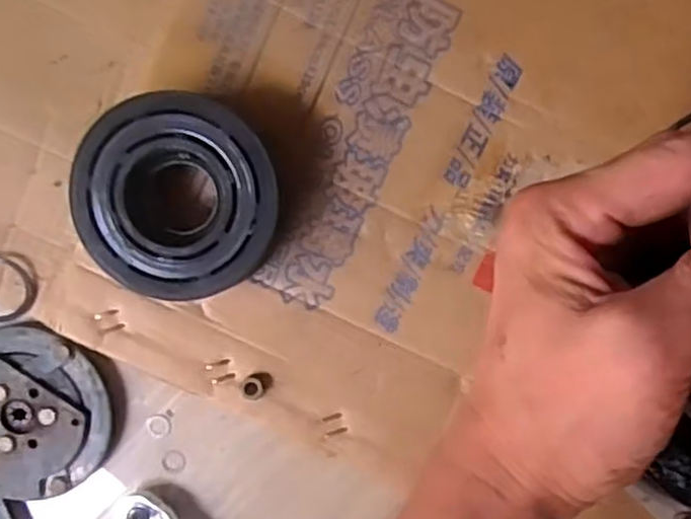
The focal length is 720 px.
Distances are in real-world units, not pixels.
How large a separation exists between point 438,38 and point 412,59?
0.057 feet

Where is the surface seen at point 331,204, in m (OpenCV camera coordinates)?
(-0.007, -0.030, 0.399)

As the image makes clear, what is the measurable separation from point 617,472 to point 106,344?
31.4 centimetres

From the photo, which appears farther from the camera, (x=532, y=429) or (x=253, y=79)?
(x=253, y=79)

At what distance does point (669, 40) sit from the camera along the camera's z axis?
0.370m

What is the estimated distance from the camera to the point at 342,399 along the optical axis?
40.7 centimetres

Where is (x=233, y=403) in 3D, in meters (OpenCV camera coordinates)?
(-0.063, 0.082, 0.412)

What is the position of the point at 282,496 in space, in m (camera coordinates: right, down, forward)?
(-0.038, 0.145, 0.439)

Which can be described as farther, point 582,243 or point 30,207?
point 30,207

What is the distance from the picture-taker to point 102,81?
412 millimetres

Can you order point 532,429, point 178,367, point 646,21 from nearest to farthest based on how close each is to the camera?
1. point 532,429
2. point 646,21
3. point 178,367

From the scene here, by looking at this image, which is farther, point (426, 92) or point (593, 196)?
point (426, 92)

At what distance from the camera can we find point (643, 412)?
0.169 m

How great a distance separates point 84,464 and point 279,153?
0.214 meters

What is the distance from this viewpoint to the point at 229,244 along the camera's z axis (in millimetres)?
372

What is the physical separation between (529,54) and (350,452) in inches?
9.50

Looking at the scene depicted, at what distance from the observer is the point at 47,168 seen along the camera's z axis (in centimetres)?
41.7

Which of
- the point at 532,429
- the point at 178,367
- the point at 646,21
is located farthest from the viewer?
the point at 178,367

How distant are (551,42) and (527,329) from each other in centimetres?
23.7

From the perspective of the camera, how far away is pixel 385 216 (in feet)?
1.306

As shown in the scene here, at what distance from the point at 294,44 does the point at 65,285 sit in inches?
7.29

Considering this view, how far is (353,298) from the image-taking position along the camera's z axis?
0.403 m

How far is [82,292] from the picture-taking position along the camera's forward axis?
418 millimetres
